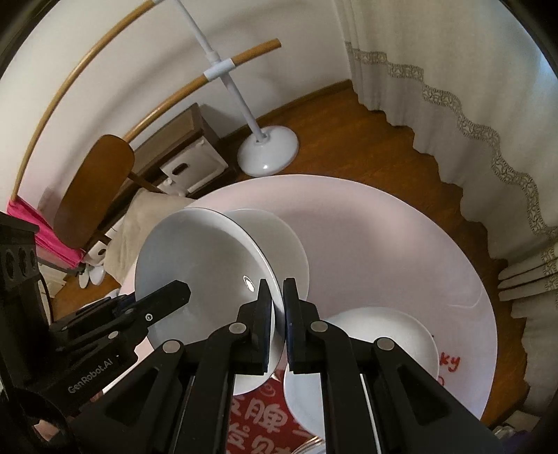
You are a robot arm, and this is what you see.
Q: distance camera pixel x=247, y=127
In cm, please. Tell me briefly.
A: The camera sees pixel x=247, y=127 at a depth of 137.2 centimeters.
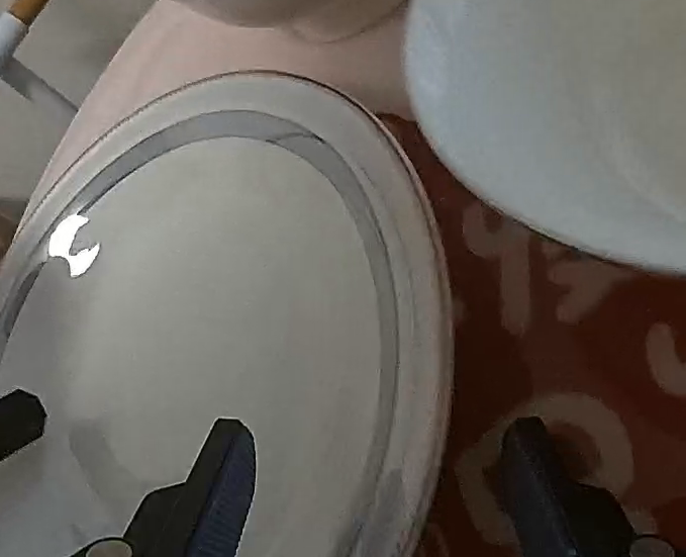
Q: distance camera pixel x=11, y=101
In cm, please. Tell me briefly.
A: The camera sees pixel x=11, y=101 at a depth of 121.8 centimeters.
